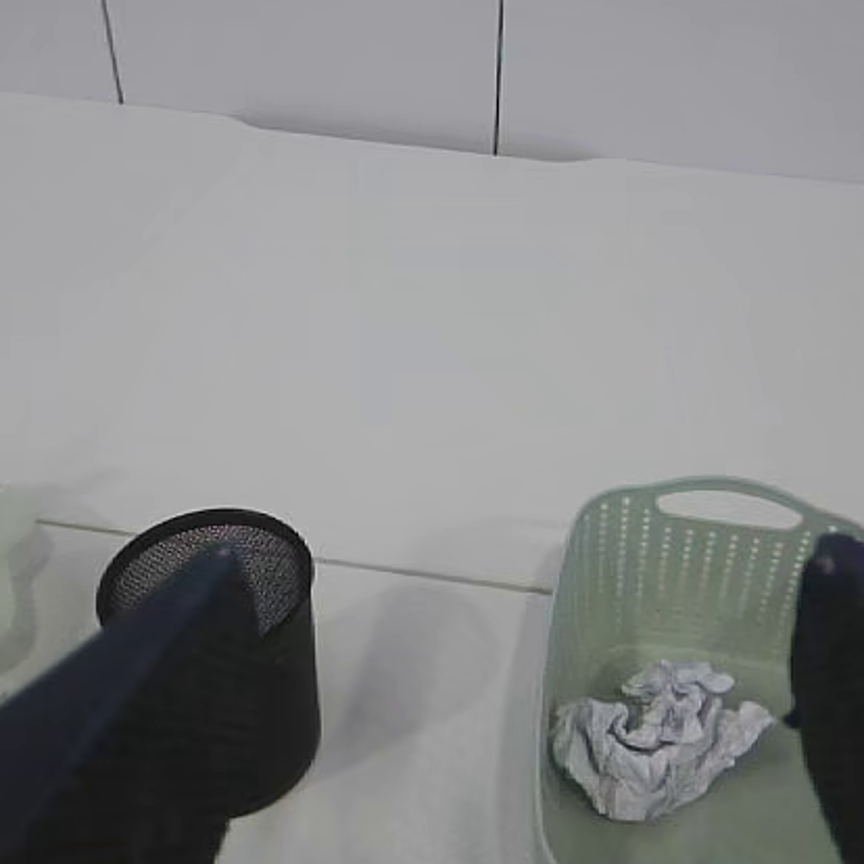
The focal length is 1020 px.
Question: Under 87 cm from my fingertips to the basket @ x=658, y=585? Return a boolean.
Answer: true

